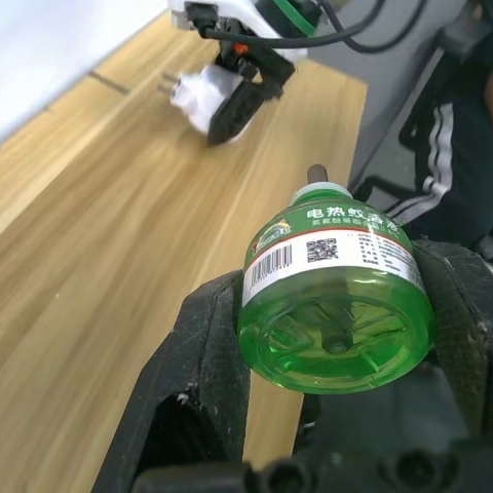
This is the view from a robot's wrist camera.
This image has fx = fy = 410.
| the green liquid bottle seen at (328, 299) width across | 4.0 cm. |
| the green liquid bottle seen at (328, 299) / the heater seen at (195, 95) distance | 28.7 cm. |
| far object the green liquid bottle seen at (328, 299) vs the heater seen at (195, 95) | The heater. |
